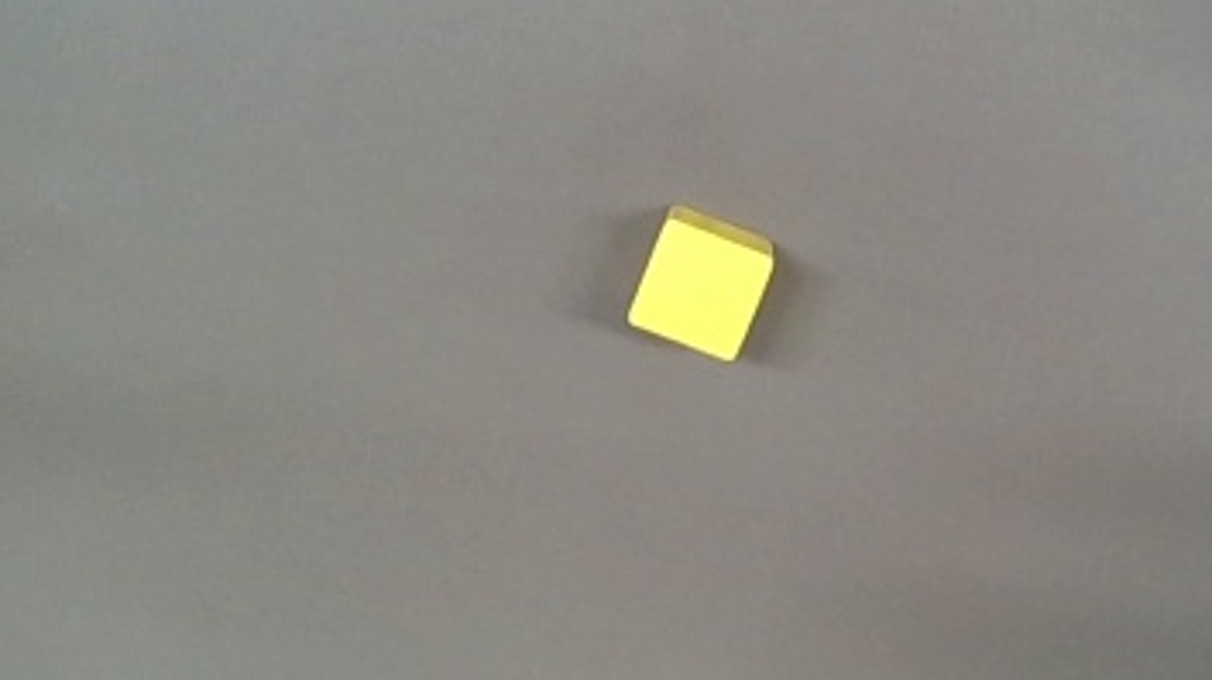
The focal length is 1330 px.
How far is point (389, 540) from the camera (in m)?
0.648
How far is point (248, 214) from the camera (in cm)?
61.2
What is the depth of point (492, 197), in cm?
61.1
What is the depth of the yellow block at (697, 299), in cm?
56.8
